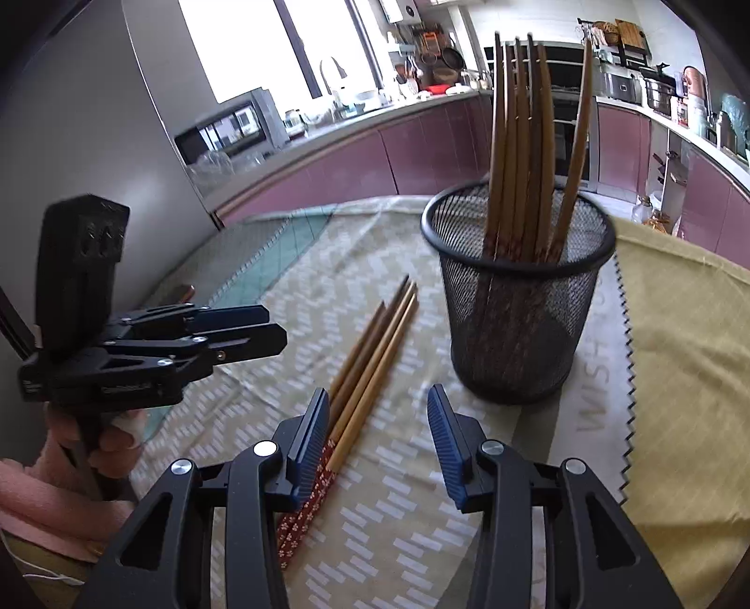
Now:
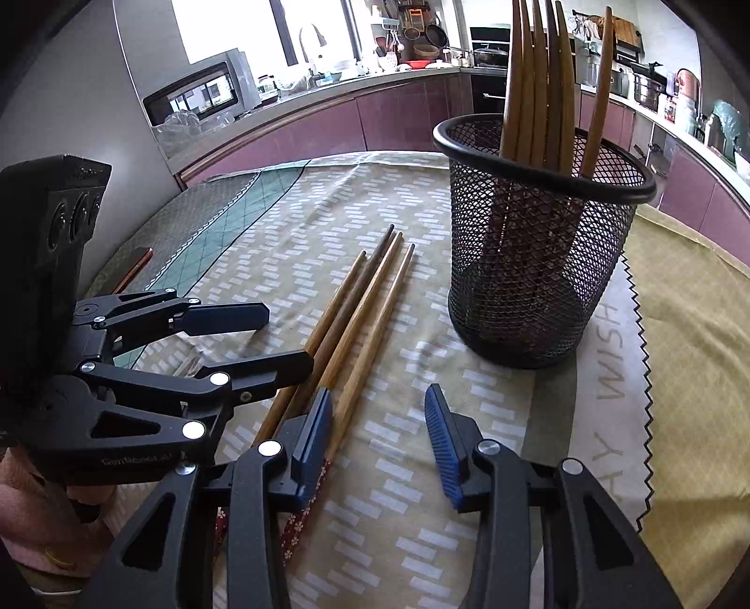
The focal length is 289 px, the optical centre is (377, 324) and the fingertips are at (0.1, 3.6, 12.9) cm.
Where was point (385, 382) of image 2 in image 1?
[393, 415]
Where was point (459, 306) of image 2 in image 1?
[457, 351]
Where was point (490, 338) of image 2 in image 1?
[481, 379]
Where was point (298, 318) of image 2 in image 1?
[326, 360]
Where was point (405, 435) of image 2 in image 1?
[407, 458]
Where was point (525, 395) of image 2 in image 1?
[509, 428]
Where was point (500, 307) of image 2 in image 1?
[488, 353]
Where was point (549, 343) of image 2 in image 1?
[531, 382]
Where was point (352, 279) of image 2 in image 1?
[372, 326]
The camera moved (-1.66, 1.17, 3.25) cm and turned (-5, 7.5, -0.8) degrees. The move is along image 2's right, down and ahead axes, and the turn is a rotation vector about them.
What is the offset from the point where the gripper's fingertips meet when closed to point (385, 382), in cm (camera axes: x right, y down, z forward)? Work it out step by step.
Same point in image 1: (393, 415)
Lens distortion: small
With the camera's turn undone = (393, 415) rotated by (5, -7.5, 0.8) degrees = (354, 388)
Shift in x = 354 - 385 = -31 px
Pixels from centre = 354 - 377 = -23 px
Depth = (focal length * move right - pixels from centre * move ahead) / shift = (289 * (-1.66) - (-23) * 3.25) / (-31) = (-479.74 - (-74.75)) / (-31) = -404.99 / (-31) = 13.1 cm
Right of the camera = (x - centre x) * depth / focal length = (385 - 377) * 13.1 / 289 = 0.4 cm
Down from the camera = (y - centre y) * depth / focal length = (382 - 324) * 13.1 / 289 = 2.6 cm
Offset = (right, down, depth) - fingertips = (0.4, 2.6, 13.1) - (0.1, 3.6, 12.9) = (0.3, -1.0, 0.2) cm
Between the fingers? yes
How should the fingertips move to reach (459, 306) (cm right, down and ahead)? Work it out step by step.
Same point in image 1: (457, 351)
Lens distortion: small
With the camera's turn undone = (457, 351) rotated by (5, -7.5, 0.8) degrees = (417, 326)
Shift in x = 417 - 459 = -42 px
Pixels from centre = 417 - 377 = 40 px
Depth = (focal length * move right - pixels from centre * move ahead) / shift = (289 * (-1.66) - 40 * 3.25) / (-42) = (-479.74 - 130) / (-42) = -609.74 / (-42) = 14.5 cm
Right of the camera ≈ 4.3 cm
Down from the camera ≈ -0.9 cm
Offset = (right, down, depth) - fingertips = (4.3, -0.9, 14.5) - (0.1, 3.6, 12.9) = (4.2, -4.5, 1.6) cm
Between the fingers? no
